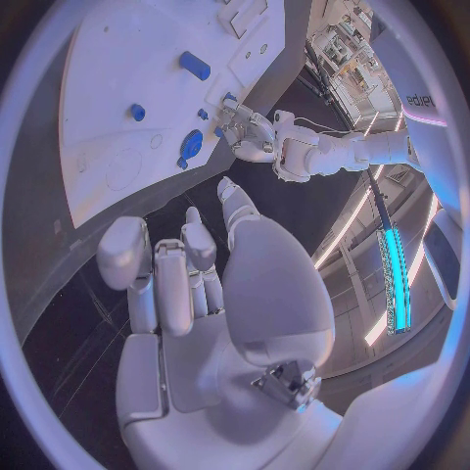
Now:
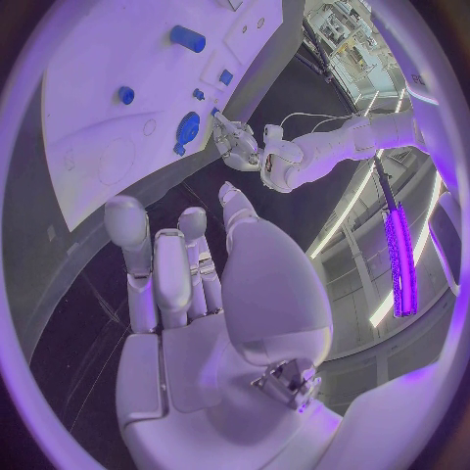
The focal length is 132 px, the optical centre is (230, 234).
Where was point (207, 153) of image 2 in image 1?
[208, 168]
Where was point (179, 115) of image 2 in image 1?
[184, 132]
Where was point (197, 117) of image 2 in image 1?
[200, 134]
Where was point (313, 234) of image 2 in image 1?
[310, 251]
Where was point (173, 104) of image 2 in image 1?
[179, 122]
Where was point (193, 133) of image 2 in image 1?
[196, 149]
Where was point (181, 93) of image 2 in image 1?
[187, 113]
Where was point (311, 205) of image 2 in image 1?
[308, 223]
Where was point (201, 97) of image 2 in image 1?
[205, 117]
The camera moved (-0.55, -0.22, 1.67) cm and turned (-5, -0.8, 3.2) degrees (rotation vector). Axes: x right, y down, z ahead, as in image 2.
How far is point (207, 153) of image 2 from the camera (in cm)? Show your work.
Match in image 1: (208, 168)
Lens distortion: too large to triangulate
Estimated depth ≈ 45.2 cm
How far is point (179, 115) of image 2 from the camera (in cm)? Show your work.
Match in image 1: (184, 132)
Lens distortion: too large to triangulate
Estimated depth ≈ 18.8 cm
